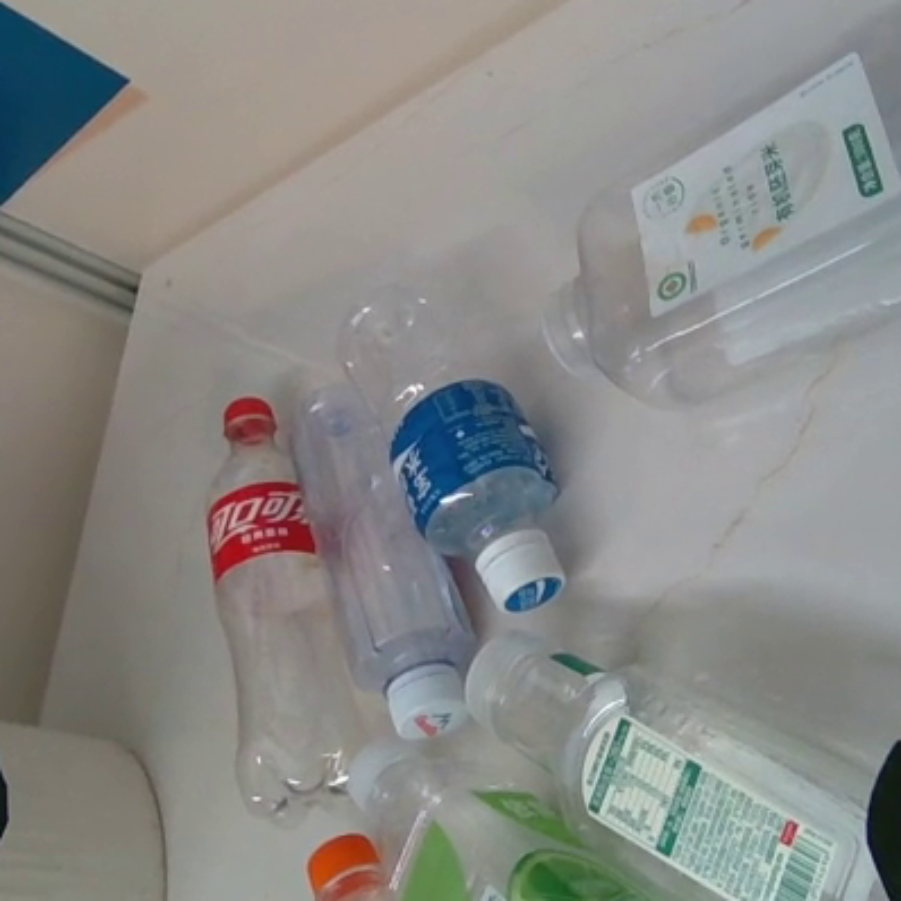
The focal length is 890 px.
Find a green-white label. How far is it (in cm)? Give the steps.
Location: (752, 852)
Endpoints: (591, 756), (820, 893)
Size in the image = sqrt((820 - 591)^2 + (893 - 756)^2) = 267 px
Actual size ≈ 7.2 cm
Depth = focal length * actual size / size in the image = 890 * 7.2 / 267 = 24.0 cm
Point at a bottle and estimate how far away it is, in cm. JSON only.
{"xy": [406, 623], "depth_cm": 37.2}
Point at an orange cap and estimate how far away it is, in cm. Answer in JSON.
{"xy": [349, 852], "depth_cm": 37.0}
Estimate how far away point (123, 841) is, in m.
0.496
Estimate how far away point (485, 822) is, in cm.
29.9
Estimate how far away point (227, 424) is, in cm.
51.9
